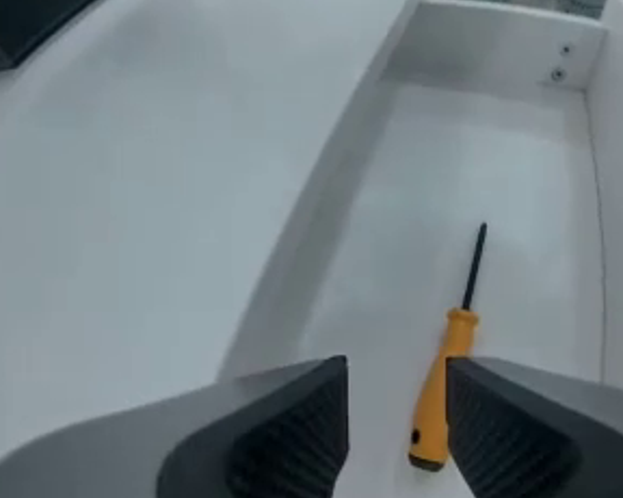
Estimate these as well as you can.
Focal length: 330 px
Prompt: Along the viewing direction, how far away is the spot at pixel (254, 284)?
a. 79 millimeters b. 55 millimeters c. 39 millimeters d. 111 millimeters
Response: d

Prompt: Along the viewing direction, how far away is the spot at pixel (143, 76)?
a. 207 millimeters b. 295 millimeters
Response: a

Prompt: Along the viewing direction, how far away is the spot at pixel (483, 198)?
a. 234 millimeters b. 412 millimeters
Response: a

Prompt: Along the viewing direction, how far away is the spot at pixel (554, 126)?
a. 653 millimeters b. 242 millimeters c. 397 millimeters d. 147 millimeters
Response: b

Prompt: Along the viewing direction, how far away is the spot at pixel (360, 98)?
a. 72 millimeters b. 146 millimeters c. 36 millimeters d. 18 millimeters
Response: b

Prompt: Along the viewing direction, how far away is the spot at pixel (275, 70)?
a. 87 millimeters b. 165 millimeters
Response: b

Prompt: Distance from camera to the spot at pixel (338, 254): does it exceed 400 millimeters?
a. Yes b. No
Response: b

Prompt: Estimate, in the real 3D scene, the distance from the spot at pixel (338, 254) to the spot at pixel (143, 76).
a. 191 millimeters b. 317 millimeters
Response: a

